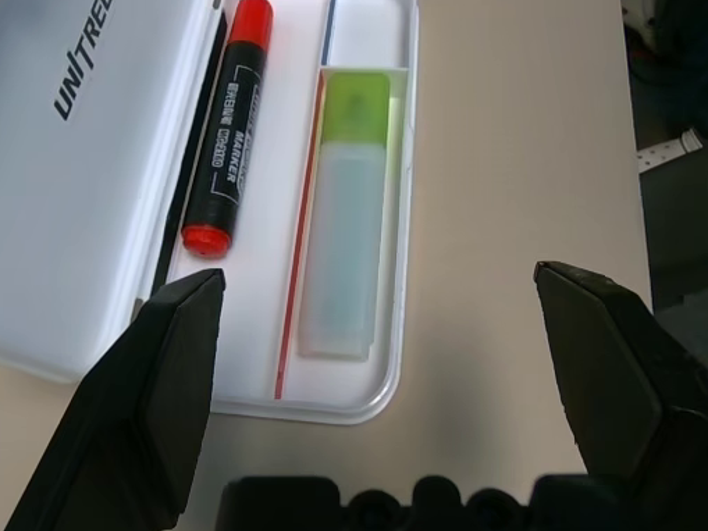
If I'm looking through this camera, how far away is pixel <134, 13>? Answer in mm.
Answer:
194 millimeters
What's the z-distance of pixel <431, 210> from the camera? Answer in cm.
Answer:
20.7 centimeters
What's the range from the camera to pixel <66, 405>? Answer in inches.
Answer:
7.0 inches
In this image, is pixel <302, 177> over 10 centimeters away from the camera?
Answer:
yes
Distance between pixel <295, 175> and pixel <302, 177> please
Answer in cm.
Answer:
0.3 centimeters
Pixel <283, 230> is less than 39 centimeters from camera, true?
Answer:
yes
